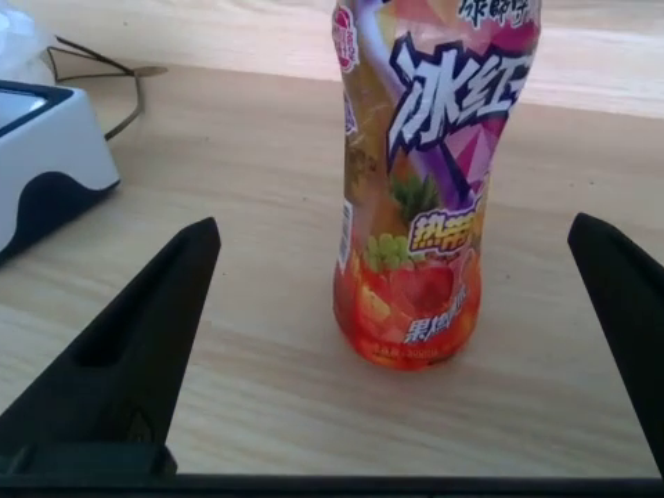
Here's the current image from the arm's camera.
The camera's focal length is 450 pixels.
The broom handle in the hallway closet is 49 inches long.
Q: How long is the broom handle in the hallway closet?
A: 49 inches
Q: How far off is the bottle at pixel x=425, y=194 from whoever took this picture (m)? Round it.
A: 0.14
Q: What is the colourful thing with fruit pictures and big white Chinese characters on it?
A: A drink bottle
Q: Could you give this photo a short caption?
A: Gripper facing a drink on a wooden surface
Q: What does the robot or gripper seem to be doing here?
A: It seems to be lining up its open jaws to grasp the bottle.
